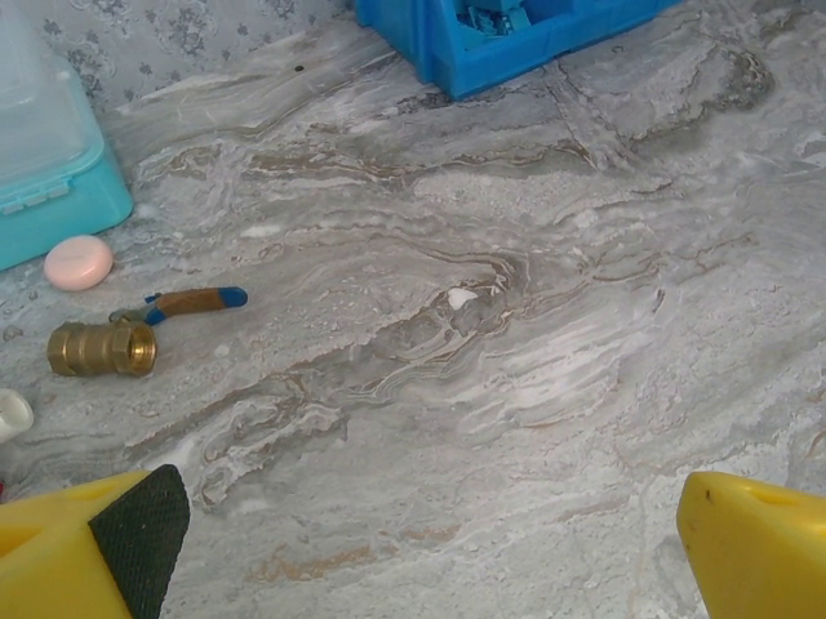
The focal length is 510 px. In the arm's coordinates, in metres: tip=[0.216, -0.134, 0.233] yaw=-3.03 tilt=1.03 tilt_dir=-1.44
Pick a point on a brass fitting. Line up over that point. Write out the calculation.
Brass fitting: at (121, 347)
Going straight down, the gripper lands at: (442, 594)
Gap right in the picture: about -0.209 m
Gap up in the picture: about 0.139 m
Picture right, in the arm's axes = (cos(yaw), sin(yaw)) = (cos(-3.03), sin(-3.03)) = (-0.994, -0.111)
Picture up, in the arm's axes = (-sin(yaw), cos(yaw)) = (0.111, -0.994)
Move = gap right * picture right + gap up * picture up = -0.209 * (-0.994, -0.111) + 0.139 * (0.111, -0.994) = (0.223, -0.115) m
Goal = tip + move = (0.216, -0.134) + (0.223, -0.115) = (0.439, -0.249) m
Distance to move = sqrt(0.223^2 + (-0.115)^2) = 0.251 m
Lined up before moving (within 0.02 m)? 0.251 >= 0.02, so no
